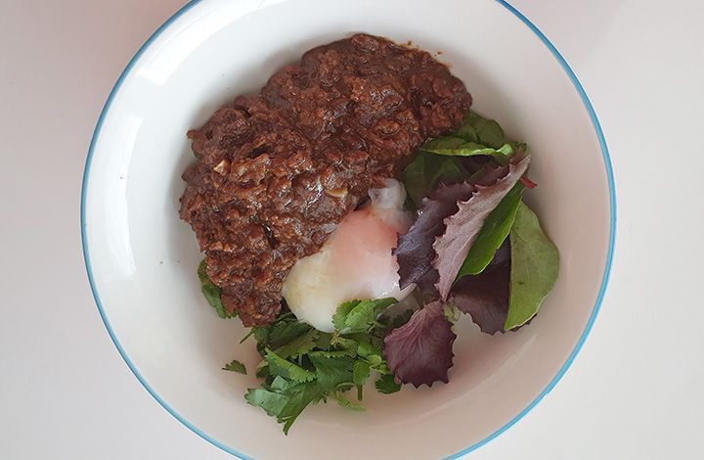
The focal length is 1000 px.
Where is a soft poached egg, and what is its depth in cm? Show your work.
Location: (351, 261)
Endpoints: (300, 320), (404, 189)
Apparent size = sqrt((404 - 300)**2 + (320 - 189)**2) = 167 px
Physical size ~ 6.5 cm
Distance from the camera = focal length * physical size / apparent size = 1000 * 6.5 / 167 = 38.9 cm
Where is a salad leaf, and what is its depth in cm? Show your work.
Location: (469, 225)
Endpoints: (435, 286), (526, 156)
Apparent size = sqrt((526 - 435)**2 + (286 - 156)**2) = 159 px
Physical size ~ 5.9 cm
Distance from the camera = focal length * physical size / apparent size = 1000 * 5.9 / 159 = 37.1 cm
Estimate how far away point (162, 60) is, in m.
0.37
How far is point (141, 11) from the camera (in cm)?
40.8
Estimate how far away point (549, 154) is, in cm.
37.4
